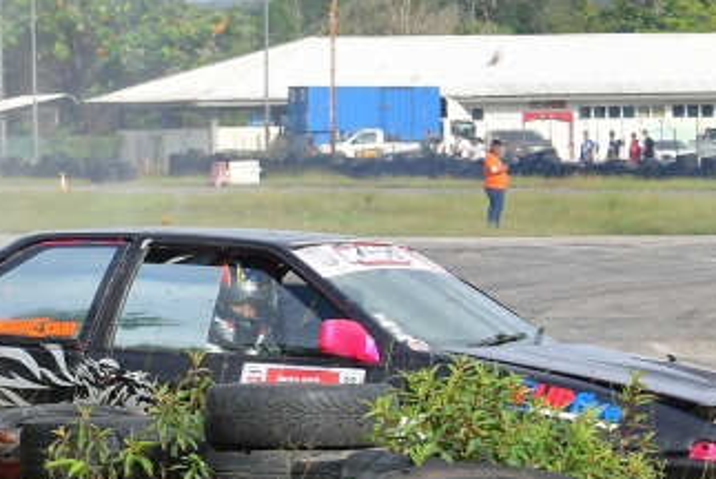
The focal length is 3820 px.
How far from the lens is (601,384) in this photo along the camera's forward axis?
15.5 metres

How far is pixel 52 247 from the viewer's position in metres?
18.1

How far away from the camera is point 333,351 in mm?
16275

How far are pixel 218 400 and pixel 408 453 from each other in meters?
0.71

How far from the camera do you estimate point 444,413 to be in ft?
42.8

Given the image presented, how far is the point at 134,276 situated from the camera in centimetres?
1736

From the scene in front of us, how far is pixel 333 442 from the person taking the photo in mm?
13095

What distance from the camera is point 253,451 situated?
13088mm

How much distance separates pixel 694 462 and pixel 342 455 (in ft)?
8.63

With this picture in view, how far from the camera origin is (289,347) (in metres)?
16.5

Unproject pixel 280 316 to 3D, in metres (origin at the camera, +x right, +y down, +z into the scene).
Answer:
(-0.34, 0.34, 16.75)

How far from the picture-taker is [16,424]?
48.4 ft

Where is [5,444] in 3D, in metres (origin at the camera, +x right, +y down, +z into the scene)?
(-1.36, 0.79, 14.66)

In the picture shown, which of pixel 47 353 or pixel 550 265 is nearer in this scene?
pixel 47 353

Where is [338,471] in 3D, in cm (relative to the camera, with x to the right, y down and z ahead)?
(-7, 76, 1261)

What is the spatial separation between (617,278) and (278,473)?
129 feet

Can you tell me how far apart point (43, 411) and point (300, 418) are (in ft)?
7.11

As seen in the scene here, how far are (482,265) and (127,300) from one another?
40.1 metres

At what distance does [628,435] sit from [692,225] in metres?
61.2
